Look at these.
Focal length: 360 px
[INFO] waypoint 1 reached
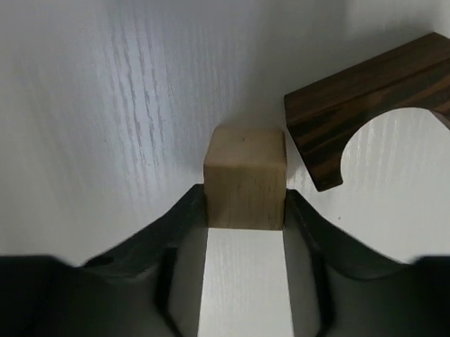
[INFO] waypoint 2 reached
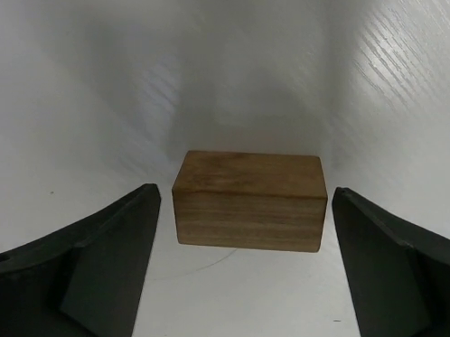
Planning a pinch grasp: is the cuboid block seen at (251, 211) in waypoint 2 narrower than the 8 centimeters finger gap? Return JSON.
{"result": true}
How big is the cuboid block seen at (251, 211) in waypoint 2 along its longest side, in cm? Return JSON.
{"result_cm": 5.8}
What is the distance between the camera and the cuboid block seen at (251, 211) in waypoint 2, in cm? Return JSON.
{"result_cm": 13.6}
